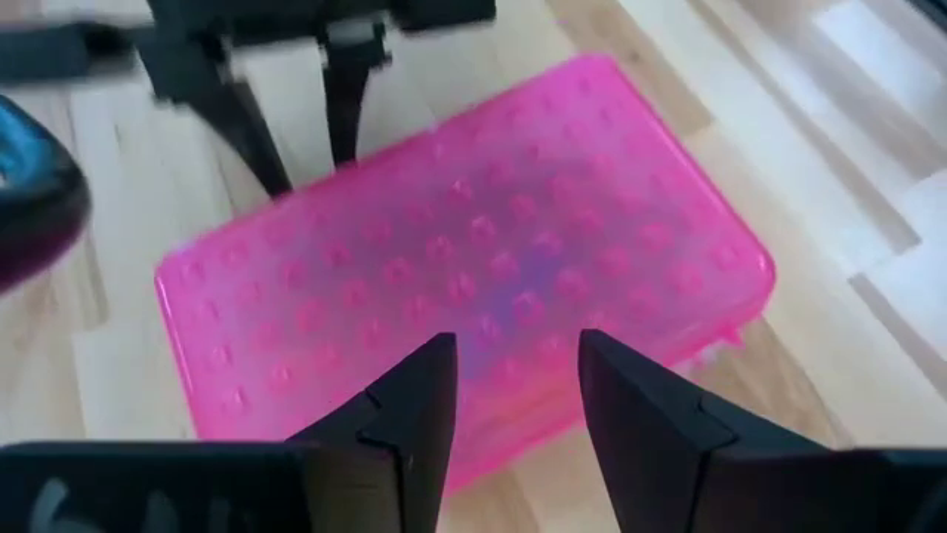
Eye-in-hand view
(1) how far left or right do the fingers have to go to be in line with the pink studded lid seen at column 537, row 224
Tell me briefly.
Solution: Approximately 1.2 centimeters right.
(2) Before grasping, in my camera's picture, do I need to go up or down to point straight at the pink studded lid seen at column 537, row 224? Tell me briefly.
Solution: Move up in the image.
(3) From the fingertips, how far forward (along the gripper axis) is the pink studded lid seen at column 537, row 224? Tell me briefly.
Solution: Around 7.2 centimeters forward.
